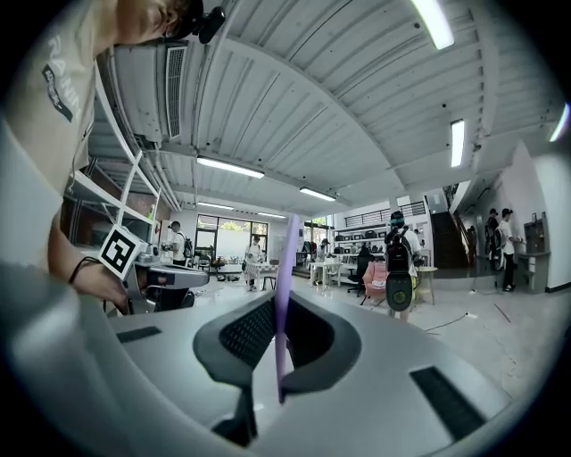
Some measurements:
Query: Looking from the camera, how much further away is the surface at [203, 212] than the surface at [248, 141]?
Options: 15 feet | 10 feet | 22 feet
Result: 10 feet
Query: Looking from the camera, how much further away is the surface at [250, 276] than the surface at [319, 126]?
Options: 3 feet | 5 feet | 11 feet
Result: 5 feet
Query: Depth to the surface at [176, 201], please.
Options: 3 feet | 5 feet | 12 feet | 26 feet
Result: 12 feet
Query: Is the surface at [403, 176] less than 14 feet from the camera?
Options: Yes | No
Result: Yes
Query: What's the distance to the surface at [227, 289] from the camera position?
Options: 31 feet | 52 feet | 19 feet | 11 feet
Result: 11 feet
